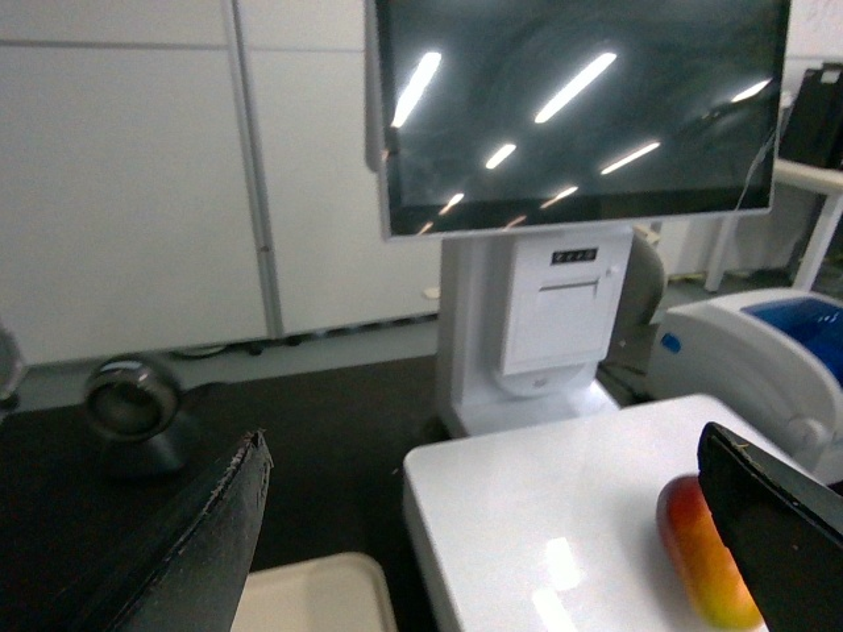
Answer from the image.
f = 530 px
end effector line-up move for the glossy white platform at pixel x=569, y=512: 10.3 centimetres right / 28.4 centimetres down
